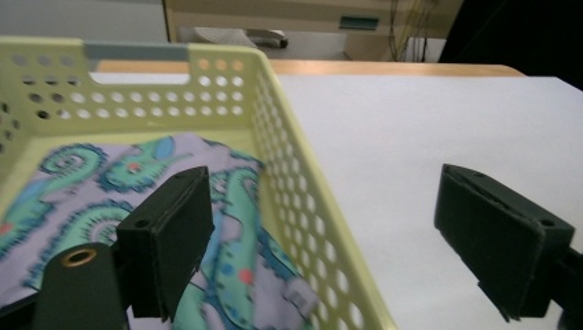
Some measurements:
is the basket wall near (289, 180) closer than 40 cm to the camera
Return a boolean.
True
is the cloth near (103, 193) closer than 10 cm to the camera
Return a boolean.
False
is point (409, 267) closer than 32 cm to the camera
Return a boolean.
True
